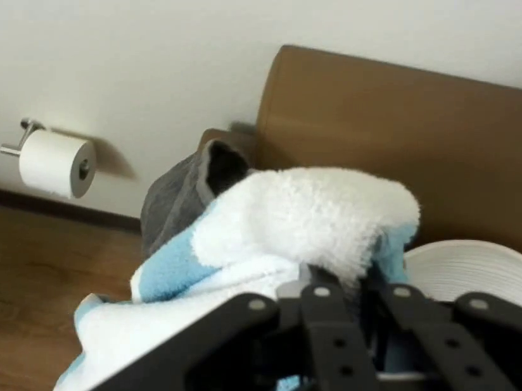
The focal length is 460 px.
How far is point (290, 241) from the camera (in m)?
0.154
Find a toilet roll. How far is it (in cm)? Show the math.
Location: (51, 164)
Edge pixels: (50, 192), (64, 135)
Apparent size = sqrt((64 - 50)**2 + (192 - 135)**2) = 59 px
Real size ~ 11.6 cm
Distance from the camera = focal length * real size / apparent size = 460 * 11.6 / 59 = 90.4 cm
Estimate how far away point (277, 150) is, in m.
0.611
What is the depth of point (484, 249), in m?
0.586
